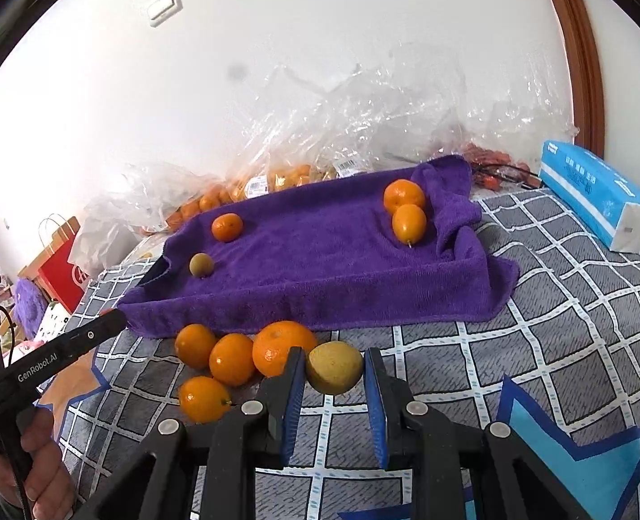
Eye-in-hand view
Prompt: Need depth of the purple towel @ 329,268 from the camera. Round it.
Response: 0.24m

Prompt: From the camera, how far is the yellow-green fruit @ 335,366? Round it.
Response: 0.10m

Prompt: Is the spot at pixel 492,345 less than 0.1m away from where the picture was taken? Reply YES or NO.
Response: NO

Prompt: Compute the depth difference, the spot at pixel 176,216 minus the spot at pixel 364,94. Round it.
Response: 0.14m

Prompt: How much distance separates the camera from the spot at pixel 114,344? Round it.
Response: 0.24m

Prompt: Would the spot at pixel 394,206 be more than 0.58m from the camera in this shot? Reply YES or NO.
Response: NO

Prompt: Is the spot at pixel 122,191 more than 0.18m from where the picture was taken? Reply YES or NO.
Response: YES

